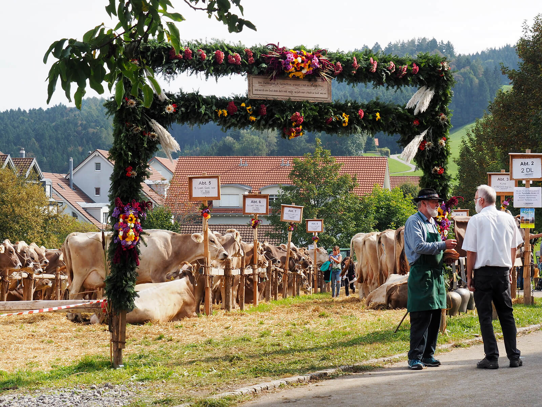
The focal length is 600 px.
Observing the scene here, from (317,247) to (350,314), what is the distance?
15.0 m

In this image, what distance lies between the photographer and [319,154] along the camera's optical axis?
155 ft

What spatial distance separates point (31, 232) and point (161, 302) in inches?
1074

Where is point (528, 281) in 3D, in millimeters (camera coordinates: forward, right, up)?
(13328, 5703, -1719)

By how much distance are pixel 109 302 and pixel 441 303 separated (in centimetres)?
399

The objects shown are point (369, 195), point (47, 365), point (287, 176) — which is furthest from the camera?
point (287, 176)

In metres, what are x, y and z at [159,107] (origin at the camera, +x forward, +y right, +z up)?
(8.10, -1.50, 1.30)

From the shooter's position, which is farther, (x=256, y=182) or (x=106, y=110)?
(x=256, y=182)

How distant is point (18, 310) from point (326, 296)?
571 inches

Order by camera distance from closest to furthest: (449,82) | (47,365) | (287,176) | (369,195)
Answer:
1. (47,365)
2. (449,82)
3. (369,195)
4. (287,176)

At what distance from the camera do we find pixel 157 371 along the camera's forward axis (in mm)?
6797

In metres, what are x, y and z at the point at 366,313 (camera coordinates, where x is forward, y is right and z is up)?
(12.65, 2.00, -2.31)

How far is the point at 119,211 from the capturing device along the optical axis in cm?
739

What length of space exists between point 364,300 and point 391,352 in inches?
343

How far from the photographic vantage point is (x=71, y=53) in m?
3.73

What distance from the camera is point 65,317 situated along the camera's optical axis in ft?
42.8

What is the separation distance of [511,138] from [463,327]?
21095mm

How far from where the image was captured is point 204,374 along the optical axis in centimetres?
660

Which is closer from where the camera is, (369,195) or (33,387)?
(33,387)

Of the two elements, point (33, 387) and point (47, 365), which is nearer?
point (33, 387)

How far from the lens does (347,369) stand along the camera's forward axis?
6801 millimetres

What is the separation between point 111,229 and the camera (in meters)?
7.55

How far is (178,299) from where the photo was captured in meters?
12.2
